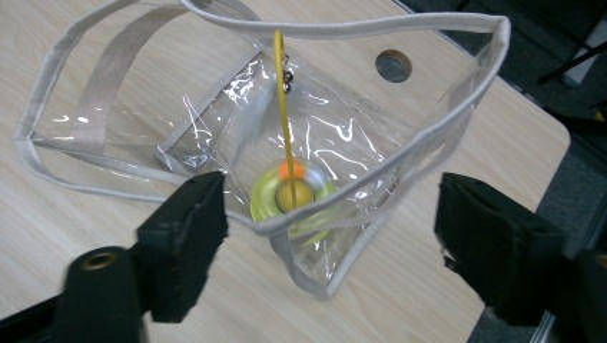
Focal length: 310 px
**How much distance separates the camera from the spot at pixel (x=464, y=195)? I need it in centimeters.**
Roughly 8.2 cm.

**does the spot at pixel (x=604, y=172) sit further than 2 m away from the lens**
no

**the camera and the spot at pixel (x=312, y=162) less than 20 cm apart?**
no

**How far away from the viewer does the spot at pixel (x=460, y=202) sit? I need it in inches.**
I'd say 3.3 in.

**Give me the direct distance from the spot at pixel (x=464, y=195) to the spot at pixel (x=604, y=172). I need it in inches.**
58.7 in or so.

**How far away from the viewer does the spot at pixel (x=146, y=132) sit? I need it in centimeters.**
Somewhere near 35.0 cm.

